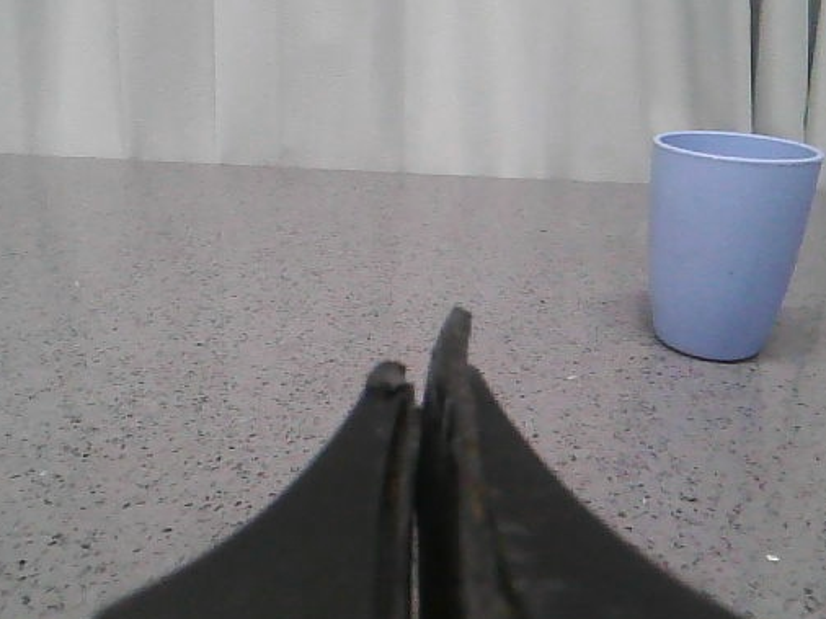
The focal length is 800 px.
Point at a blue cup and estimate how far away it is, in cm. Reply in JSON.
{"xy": [732, 193], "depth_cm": 36.8}
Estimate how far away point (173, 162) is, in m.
0.793
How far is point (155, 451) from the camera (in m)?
0.307
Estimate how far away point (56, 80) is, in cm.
76.9
